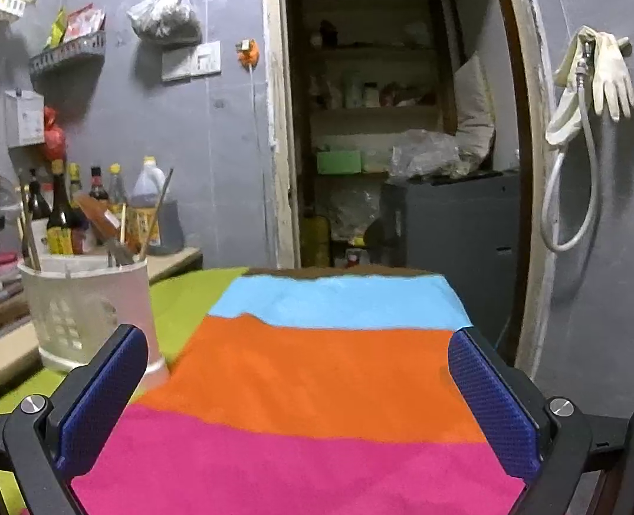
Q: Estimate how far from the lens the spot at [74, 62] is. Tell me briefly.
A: Roughly 791mm.
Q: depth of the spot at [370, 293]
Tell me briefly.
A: Maybe 535mm.
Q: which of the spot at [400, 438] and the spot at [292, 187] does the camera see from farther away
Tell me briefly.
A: The spot at [292, 187] sits farther back.
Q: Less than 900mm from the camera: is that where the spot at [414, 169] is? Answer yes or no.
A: no
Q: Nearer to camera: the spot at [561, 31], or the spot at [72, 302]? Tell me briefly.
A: The spot at [72, 302] sits closer.
